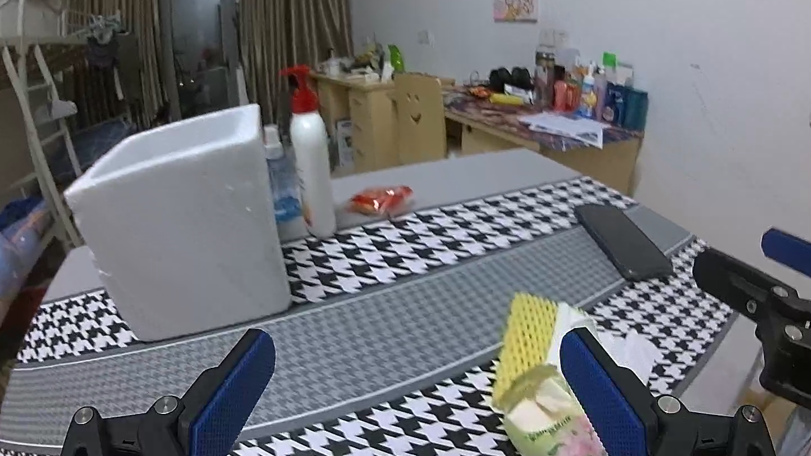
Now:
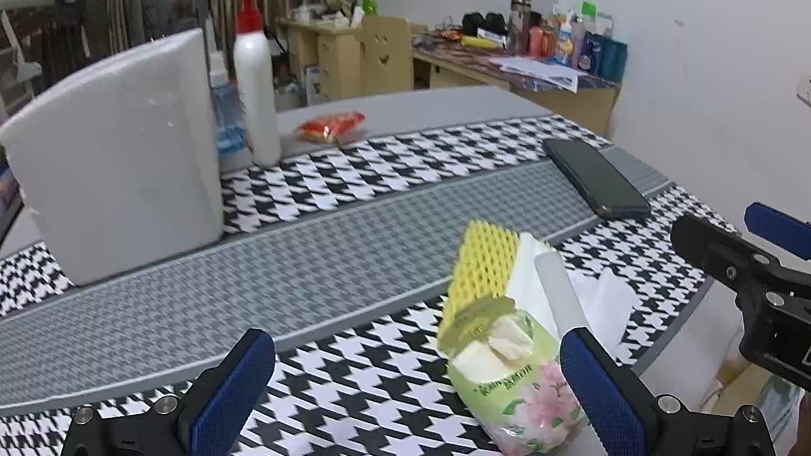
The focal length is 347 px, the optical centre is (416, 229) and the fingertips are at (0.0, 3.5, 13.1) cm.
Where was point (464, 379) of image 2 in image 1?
[517, 429]
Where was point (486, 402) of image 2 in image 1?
[534, 446]
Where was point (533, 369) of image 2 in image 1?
[571, 419]
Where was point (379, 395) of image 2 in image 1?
[444, 445]
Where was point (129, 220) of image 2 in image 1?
[203, 290]
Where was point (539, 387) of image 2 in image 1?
[576, 433]
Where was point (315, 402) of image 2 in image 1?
[391, 452]
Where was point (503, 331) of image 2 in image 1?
[547, 390]
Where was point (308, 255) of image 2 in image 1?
[374, 326]
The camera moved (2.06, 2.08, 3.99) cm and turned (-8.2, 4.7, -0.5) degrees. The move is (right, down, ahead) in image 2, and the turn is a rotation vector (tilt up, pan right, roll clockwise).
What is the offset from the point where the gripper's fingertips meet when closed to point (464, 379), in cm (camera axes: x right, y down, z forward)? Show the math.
In image 1: (517, 429)
Lens distortion: too large to triangulate
Depth by eye ≈ 15.3 cm
Right of the camera ≈ 2.3 cm
Down from the camera ≈ 7.1 cm
From the fingertips = (right, down, depth) − fingertips = (2.3, 7.1, 15.3) − (0.0, 3.5, 13.1) = (2.3, 3.6, 2.2) cm
Between the fingers? no
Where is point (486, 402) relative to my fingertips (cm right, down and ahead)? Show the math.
In image 1: (534, 446)
Lens distortion: too large to triangulate
Depth by eye ≈ 14.4 cm
Right of the camera ≈ 3.3 cm
Down from the camera ≈ 8.0 cm
From the fingertips = (right, down, depth) − fingertips = (3.3, 8.0, 14.4) − (0.0, 3.5, 13.1) = (3.3, 4.5, 1.3) cm
Between the fingers? no
